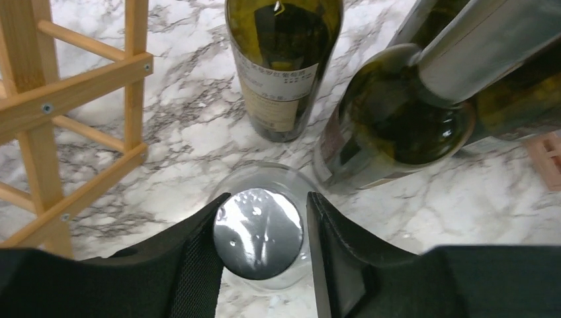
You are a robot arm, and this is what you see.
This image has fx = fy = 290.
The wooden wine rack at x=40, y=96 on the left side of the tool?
Yes

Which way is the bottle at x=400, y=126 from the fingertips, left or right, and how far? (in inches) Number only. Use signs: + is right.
+2.6

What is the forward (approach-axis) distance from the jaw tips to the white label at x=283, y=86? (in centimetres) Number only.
8.5

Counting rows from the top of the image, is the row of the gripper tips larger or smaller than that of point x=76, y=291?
Smaller

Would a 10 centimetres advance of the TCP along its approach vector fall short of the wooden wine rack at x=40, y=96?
No

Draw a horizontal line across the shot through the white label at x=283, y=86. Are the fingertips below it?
Yes

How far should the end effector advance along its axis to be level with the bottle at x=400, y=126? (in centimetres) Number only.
2.6

